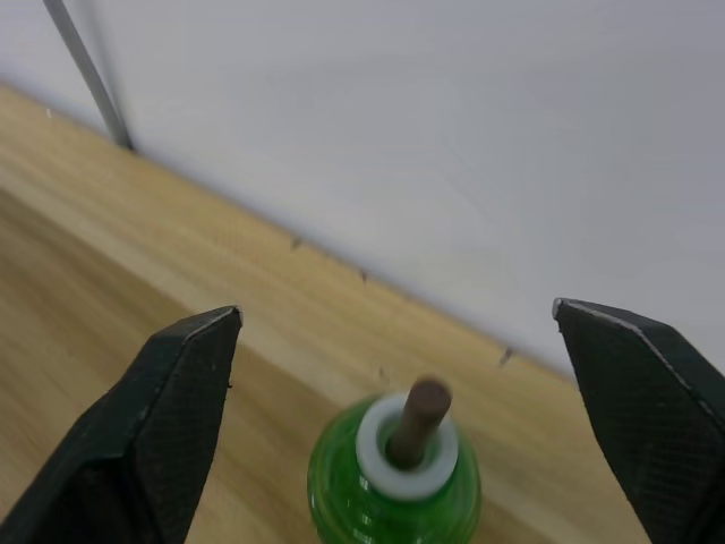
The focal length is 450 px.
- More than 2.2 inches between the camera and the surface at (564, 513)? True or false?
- true
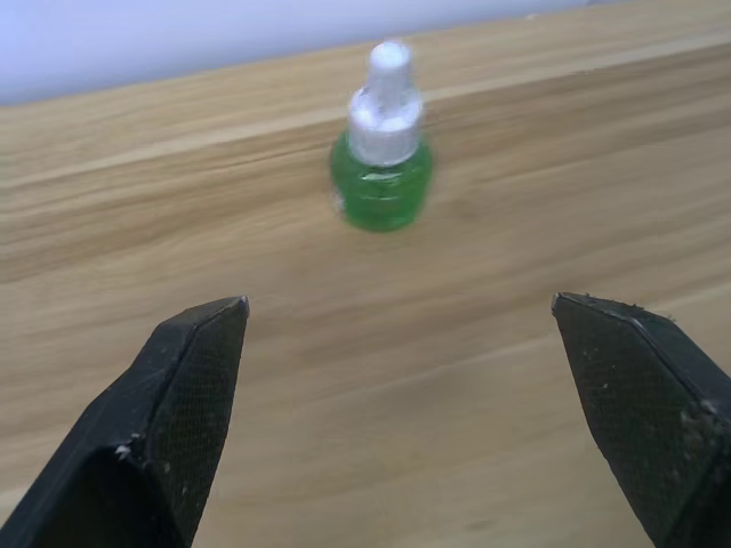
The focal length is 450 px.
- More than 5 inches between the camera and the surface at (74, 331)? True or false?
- true
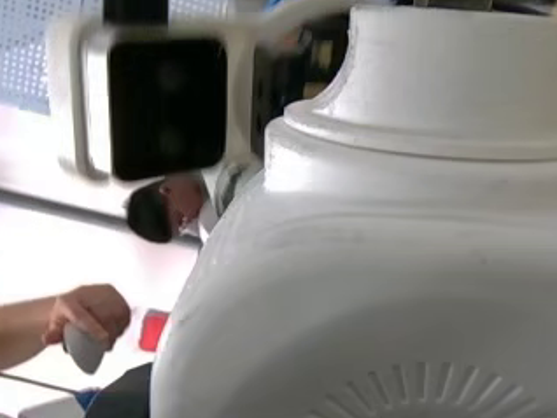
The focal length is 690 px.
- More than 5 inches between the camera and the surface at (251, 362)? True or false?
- false
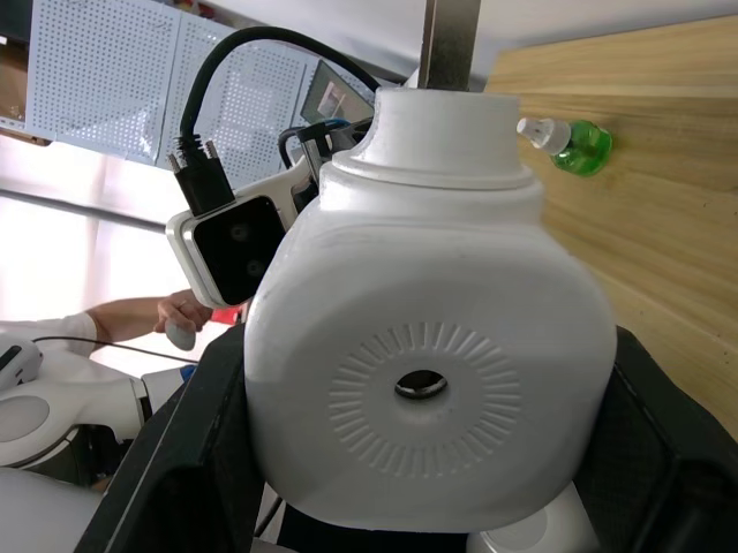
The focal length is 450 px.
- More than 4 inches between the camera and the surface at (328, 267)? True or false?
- false
